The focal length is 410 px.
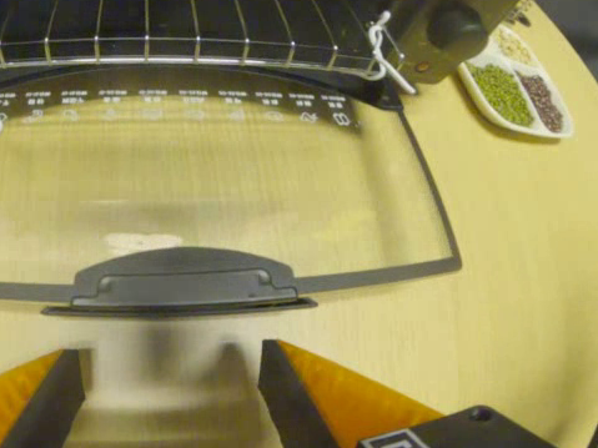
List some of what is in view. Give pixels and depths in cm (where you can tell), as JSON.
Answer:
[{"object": "matt black plastic handle", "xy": [182, 280]}, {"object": "rack", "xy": [160, 39], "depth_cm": 17.5}]

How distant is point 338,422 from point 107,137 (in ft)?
0.608

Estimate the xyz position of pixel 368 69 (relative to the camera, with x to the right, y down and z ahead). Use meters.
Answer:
(0.044, -0.094, 0.207)

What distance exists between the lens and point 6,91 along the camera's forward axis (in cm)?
17.4

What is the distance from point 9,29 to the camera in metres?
0.159

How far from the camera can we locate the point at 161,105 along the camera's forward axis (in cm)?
20.7

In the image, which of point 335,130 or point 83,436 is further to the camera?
point 335,130

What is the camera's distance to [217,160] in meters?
0.207

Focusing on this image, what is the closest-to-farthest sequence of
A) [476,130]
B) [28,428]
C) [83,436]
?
1. [28,428]
2. [83,436]
3. [476,130]

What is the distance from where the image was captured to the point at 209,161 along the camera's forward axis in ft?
0.674

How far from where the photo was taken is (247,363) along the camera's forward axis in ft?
0.589

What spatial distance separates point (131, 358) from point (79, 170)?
11.1 cm

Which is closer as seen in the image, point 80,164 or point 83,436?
point 83,436

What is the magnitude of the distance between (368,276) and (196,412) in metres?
0.109

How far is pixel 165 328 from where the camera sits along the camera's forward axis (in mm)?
171

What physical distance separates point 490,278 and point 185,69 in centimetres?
25.2

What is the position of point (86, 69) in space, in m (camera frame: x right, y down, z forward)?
(-0.106, -0.092, 0.171)

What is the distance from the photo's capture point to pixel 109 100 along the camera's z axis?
0.643 ft
